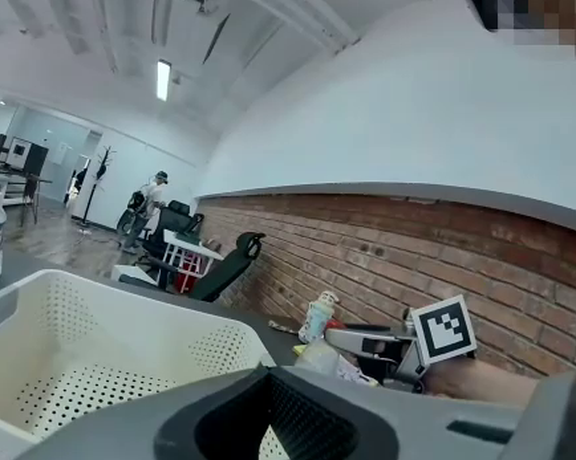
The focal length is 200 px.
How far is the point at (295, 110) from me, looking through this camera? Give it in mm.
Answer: Approximately 1632 mm
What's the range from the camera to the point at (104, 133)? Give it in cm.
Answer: Approximately 319.3 cm
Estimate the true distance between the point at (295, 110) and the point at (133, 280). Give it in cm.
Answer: Approximately 170.2 cm
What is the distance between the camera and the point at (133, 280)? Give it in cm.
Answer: Approximately 75.4 cm
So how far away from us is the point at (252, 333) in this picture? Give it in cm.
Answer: Approximately 31.5 cm
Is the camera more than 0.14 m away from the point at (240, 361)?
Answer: Yes
